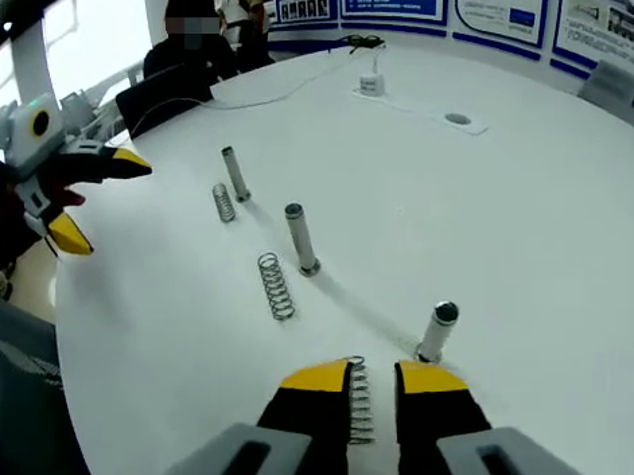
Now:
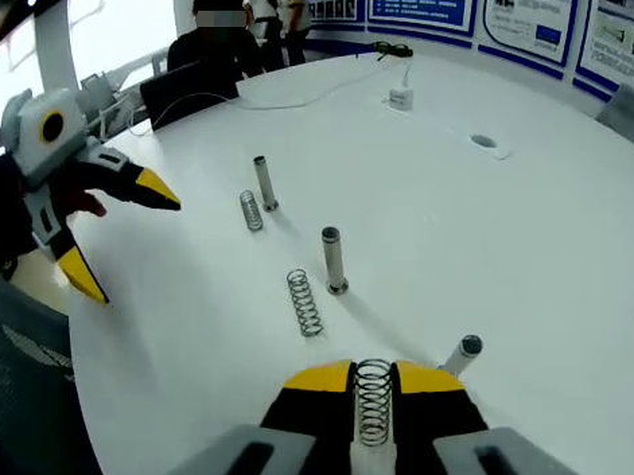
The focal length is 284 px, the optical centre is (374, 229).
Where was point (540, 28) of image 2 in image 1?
[513, 12]
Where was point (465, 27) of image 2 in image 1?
[438, 16]
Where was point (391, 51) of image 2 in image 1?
[362, 44]
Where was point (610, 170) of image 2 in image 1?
[590, 141]
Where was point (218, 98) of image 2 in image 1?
[193, 102]
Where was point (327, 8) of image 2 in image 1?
[300, 9]
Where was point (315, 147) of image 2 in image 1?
[287, 138]
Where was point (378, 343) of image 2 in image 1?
[353, 322]
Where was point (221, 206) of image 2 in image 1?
[196, 202]
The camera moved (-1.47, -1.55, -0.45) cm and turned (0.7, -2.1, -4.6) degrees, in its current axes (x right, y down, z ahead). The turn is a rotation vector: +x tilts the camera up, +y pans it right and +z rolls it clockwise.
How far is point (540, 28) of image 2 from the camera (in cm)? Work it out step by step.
Match in image 1: (513, 12)
Lens distortion: too large to triangulate
Estimated depth ≈ 132.8 cm
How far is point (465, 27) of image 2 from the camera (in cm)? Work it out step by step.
Match in image 1: (438, 16)
Lens distortion: too large to triangulate
Estimated depth ≈ 174.0 cm
